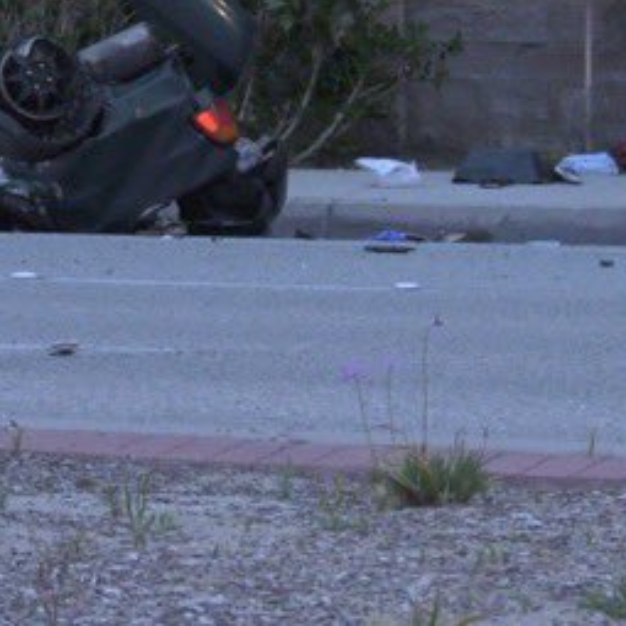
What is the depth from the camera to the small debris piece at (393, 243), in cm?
2757.8
